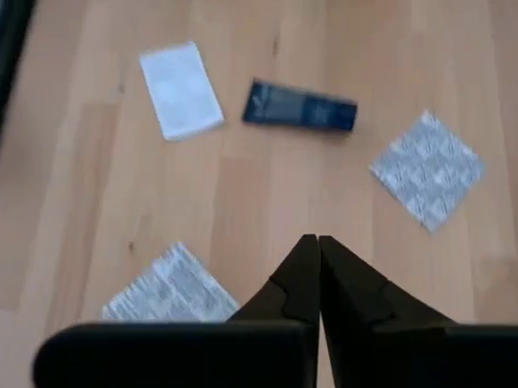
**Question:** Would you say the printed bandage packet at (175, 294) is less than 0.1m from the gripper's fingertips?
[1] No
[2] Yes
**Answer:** [1] No

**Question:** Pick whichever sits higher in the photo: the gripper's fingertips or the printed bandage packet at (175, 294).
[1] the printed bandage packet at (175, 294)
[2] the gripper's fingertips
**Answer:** [2] the gripper's fingertips

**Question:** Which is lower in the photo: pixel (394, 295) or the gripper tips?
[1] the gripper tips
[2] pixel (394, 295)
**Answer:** [2] pixel (394, 295)

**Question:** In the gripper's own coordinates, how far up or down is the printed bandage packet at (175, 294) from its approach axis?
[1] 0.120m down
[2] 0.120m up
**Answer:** [1] 0.120m down

